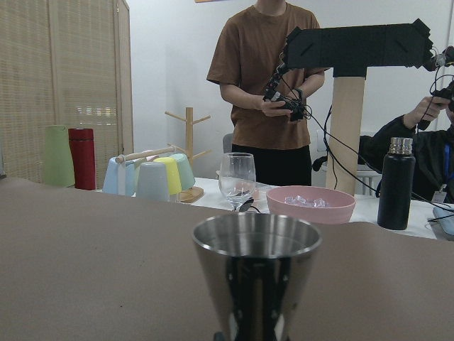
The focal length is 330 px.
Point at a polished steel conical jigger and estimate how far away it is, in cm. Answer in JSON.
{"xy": [256, 257], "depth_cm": 13.1}
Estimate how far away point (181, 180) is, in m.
0.844
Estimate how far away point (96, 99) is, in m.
1.817
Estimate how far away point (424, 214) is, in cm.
94.5
